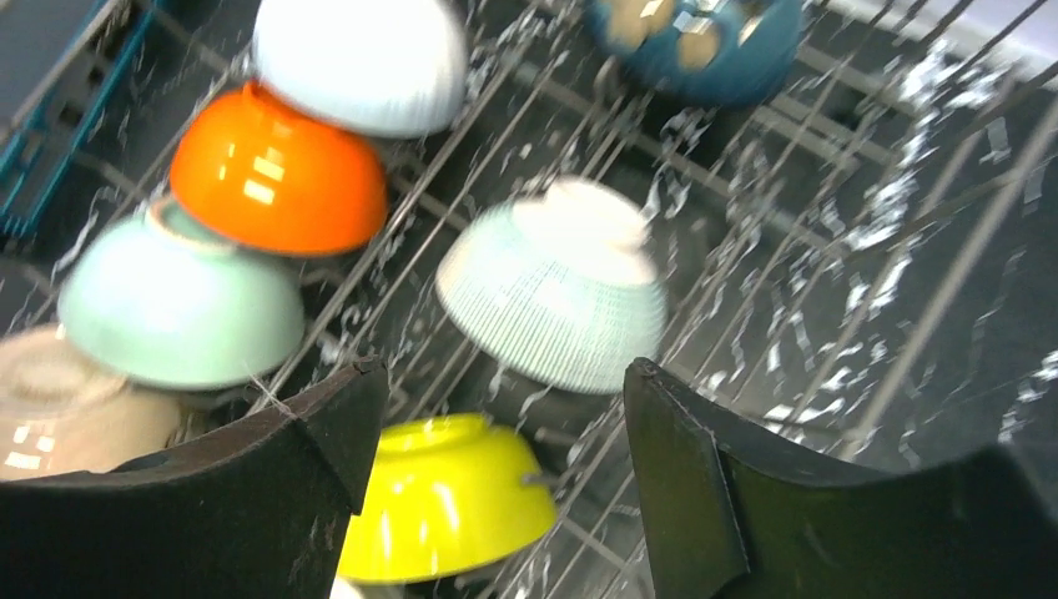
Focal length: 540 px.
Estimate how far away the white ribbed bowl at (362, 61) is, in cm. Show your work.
Real size ≈ 10.9 cm
Edges: (256, 69), (467, 69)
Apparent size = 467 - 256 = 211 px
Distance from the camera = focal length × real size / apparent size = 540 × 10.9 / 211 = 27.9 cm
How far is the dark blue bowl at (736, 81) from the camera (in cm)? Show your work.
Real size ≈ 9.3 cm
Edges: (608, 53), (795, 53)
Apparent size = 795 - 608 = 187 px
Distance from the camera = focal length × real size / apparent size = 540 × 9.3 / 187 = 26.9 cm
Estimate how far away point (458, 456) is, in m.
0.235
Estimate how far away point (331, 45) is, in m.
0.264
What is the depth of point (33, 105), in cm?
38.7
